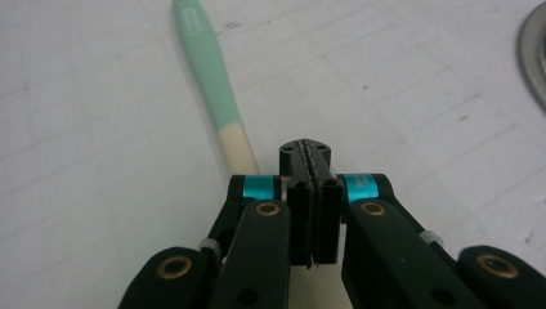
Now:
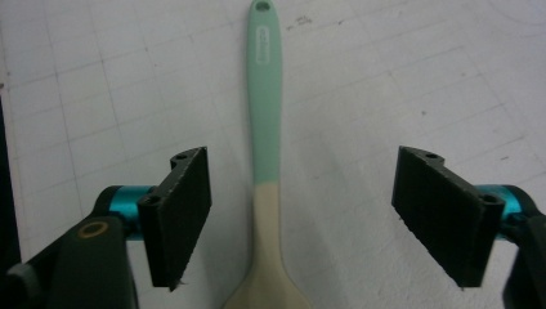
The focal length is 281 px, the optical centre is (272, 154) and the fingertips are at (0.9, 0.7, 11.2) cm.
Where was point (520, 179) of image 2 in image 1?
[487, 136]
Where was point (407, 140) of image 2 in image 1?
[351, 115]
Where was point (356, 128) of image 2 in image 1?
[292, 111]
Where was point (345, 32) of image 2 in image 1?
[275, 29]
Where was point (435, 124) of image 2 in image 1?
[379, 96]
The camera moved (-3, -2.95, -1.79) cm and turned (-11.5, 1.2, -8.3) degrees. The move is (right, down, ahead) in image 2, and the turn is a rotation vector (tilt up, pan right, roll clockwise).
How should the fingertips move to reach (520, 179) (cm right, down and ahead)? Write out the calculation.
Match in image 1: (487, 136)
Lens distortion: small
Corrected for the turn = (487, 136) rotated by (11.5, -1.2, 8.3) degrees = (487, 110)
Shift in y = 110 - 179 = -69 px
Pixels from centre = 110 - 154 = -44 px
Depth = (focal length * move down - pixels from centre * move ahead) / shift = (281 * (-2.95) - (-44) * (-1.79)) / (-69) = (-828.95 - 78.76) / (-69) = -907.71 / (-69) = 13.2 cm
Right of the camera: about 11.8 cm
Down from the camera: about 1.2 cm
From the fingertips = (right, down, depth) - fingertips = (11.8, 1.2, 13.2) - (0.9, 0.7, 11.2) = (10.9, 0.5, 2.0) cm
Would the fingertips close on that exact spot? no
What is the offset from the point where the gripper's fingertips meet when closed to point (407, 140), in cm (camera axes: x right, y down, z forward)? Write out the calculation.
Match in image 1: (351, 115)
Lens distortion: small
Corrected for the turn = (351, 115) rotated by (11.5, -1.2, 8.3) degrees = (357, 68)
Shift in y = 68 - 140 = -72 px
Pixels from centre = 68 - 154 = -86 px
Depth = (focal length * move down - pixels from centre * move ahead) / shift = (281 * (-2.95) - (-86) * (-1.79)) / (-72) = (-828.95 - 153.94) / (-72) = -982.89 / (-72) = 13.7 cm
Right of the camera = (x - centre x) * depth / focal length = (407 - 272) * 13.7 / 281 = 6.6 cm
Down from the camera = (y - centre y) * depth / focal length = (140 - 154) * 13.7 / 281 = -0.7 cm
From the fingertips = (right, down, depth) - fingertips = (6.6, -0.7, 13.7) - (0.9, 0.7, 11.2) = (5.7, -1.4, 2.5) cm
Would the fingertips close on that exact spot? no
